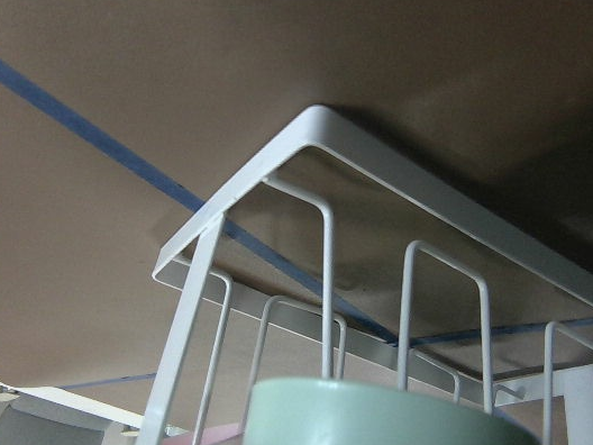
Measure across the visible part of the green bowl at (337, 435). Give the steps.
Actual size ≈ 6.2 cm
Edges: (245, 434), (527, 434)
Size in the image = 527 - 245 = 282 px
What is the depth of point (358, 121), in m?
0.15
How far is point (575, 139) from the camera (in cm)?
15.0
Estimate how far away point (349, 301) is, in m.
0.26
